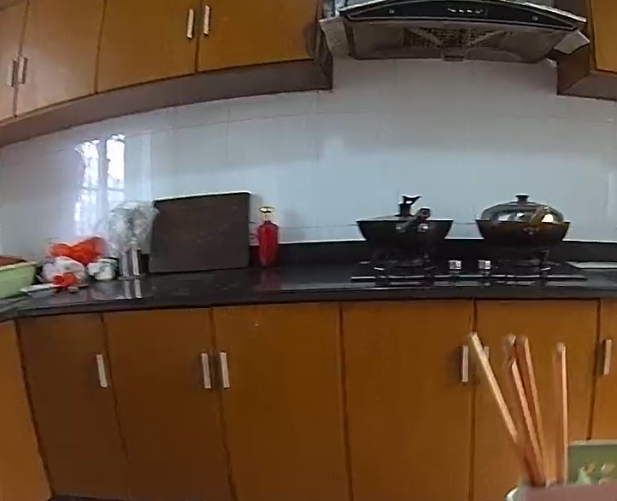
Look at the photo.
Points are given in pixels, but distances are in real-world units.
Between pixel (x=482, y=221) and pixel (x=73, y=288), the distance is 5.0 feet.
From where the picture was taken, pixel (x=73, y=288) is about 6.3 feet away.
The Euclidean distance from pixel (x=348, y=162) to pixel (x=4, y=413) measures 5.0 feet.
